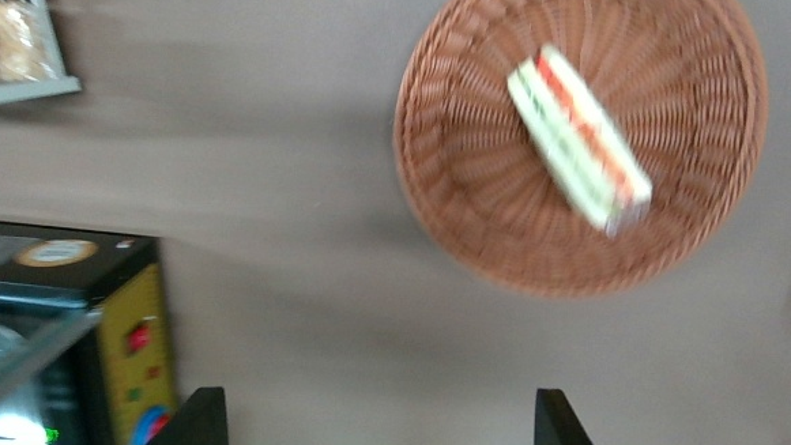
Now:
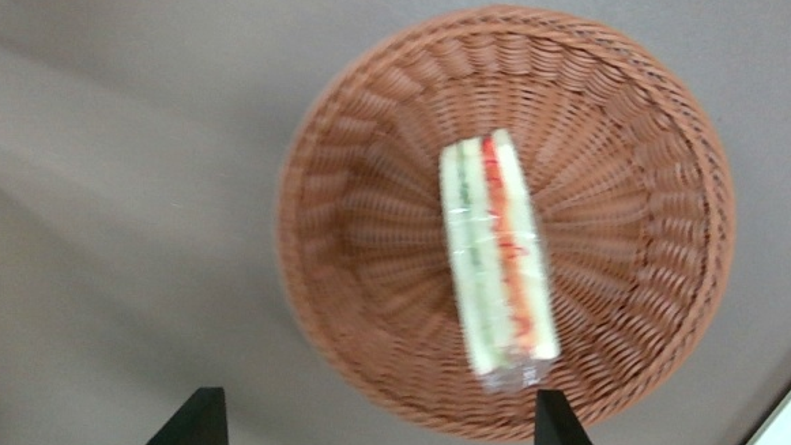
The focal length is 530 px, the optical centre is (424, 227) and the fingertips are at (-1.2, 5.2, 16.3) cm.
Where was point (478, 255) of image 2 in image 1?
[565, 144]
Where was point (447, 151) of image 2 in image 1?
[510, 78]
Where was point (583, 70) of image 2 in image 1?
out of view
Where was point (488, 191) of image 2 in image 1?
[553, 94]
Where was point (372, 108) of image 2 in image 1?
[440, 70]
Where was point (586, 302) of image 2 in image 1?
[659, 156]
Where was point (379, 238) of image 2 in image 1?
[479, 169]
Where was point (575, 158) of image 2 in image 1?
[610, 45]
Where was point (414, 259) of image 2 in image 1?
[512, 173]
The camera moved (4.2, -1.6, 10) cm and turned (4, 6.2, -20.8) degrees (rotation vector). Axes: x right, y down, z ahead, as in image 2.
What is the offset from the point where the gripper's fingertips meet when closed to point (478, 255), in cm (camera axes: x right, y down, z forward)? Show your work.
Match in image 1: (565, 144)
Lens distortion: small
Without the rotation = (565, 144) rotated by (-4, -6.2, 20.8) degrees = (519, 226)
Parallax in x = 519 - 478 = 41 px
Pixels from centre = 519 - 424 = 95 px
Depth = (focal length × move right - pixels from centre × move ahead) / parallax = (530 × 4.2 - 95 × 10) / 41 = (2226 - 950) / 41 = 1276 / 41 = 31.1 cm
Right of the camera = (x - centre x) × depth / focal length = (478 - 424) × 31.1 / 530 = 3.2 cm
Down from the camera = (y - centre y) × depth / focal length = (255 - 227) × 31.1 / 530 = 1.6 cm
From the fingertips = (right, down, depth) - fingertips = (3.2, 1.6, 31.1) - (-1.2, 5.2, 16.3) = (4.4, -3.6, 14.8) cm
Between the fingers? no
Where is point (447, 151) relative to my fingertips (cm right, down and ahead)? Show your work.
Match in image 1: (510, 78)
Lens distortion: small
Without the rotation = (510, 78) rotated by (-4, -6.2, 20.8) degrees = (491, 147)
Parallax in x = 491 - 447 = 44 px
Pixels from centre = 491 - 424 = 67 px
Depth = (focal length × move right - pixels from centre × move ahead) / parallax = (530 × 4.2 - 67 × 10) / 44 = (2226 - 670) / 44 = 1556 / 44 = 35.4 cm
Right of the camera = (x - centre x) × depth / focal length = (447 - 424) × 35.4 / 530 = 1.5 cm
Down from the camera = (y - centre y) × depth / focal length = (151 - 227) × 35.4 / 530 = -5.1 cm
From the fingertips = (right, down, depth) - fingertips = (1.5, -5.1, 35.4) - (-1.2, 5.2, 16.3) = (2.7, -10.3, 19.1) cm
Between the fingers? no
